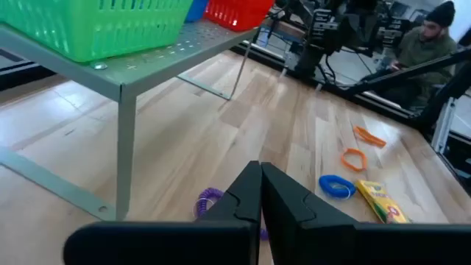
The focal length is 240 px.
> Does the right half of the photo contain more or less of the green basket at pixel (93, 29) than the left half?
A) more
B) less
B
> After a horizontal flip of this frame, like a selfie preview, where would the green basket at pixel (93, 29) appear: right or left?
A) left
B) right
B
